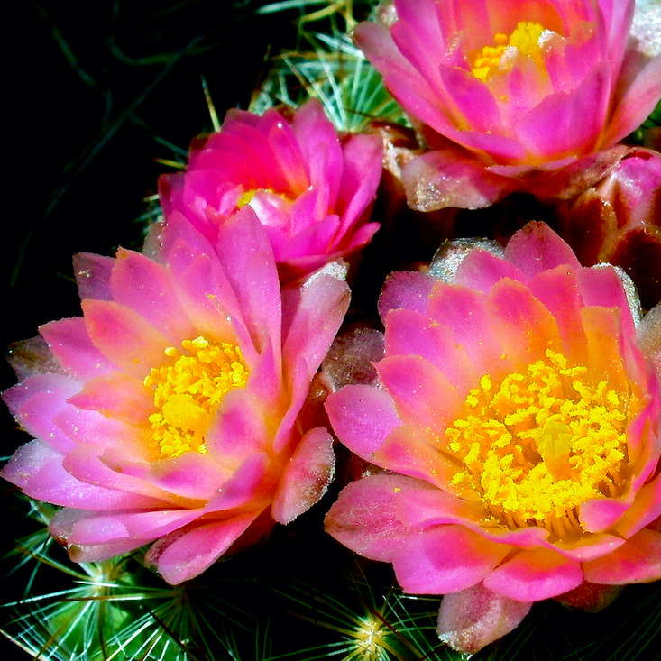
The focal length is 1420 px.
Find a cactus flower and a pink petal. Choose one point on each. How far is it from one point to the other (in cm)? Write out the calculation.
Cactus flower: at (525, 431), depth ≈ 12.4 cm
Pink petal: at (118, 525), depth ≈ 11.9 cm
Offset across the image ≈ 3.5 cm
Depth offset = 12.4 − 11.9 = 0.5 cm
Distance = √(offset across the image² + depth offset²) = √(3.5² + 0.5²) = 3.5 cm
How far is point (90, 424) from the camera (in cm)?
12.4
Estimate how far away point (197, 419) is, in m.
0.122
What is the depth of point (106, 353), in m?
0.125
